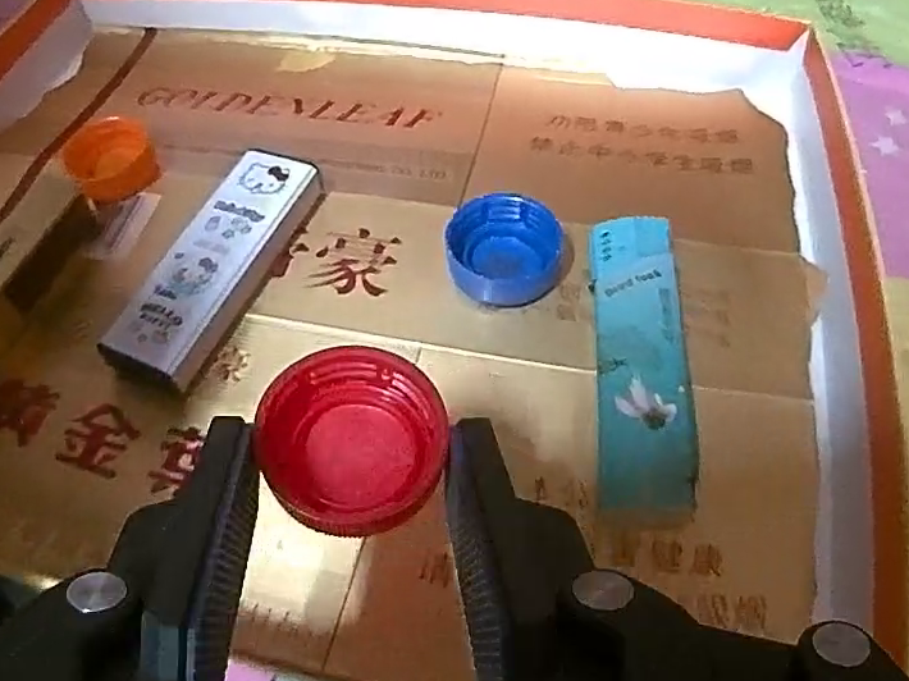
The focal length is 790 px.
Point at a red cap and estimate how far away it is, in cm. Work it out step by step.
Location: (353, 442)
Edge pixels: (353, 346), (353, 538)
Size in pixels = 538 - 346 = 192 px
Actual size ~ 3.1 cm
Distance = focal length * actual size / size in pixels = 790 * 3.1 / 192 = 12.8 cm
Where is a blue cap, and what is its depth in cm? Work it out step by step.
Location: (503, 250)
Edge pixels: (444, 250), (566, 250)
Size in pixels = 566 - 444 = 122 px
Actual size ~ 3.2 cm
Distance = focal length * actual size / size in pixels = 790 * 3.2 / 122 = 20.7 cm
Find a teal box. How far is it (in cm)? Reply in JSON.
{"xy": [644, 371], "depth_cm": 17.1}
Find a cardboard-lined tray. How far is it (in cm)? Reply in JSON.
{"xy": [840, 179], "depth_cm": 19.5}
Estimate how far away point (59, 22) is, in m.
0.311
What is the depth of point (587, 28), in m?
0.265
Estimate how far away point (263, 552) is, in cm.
16.6
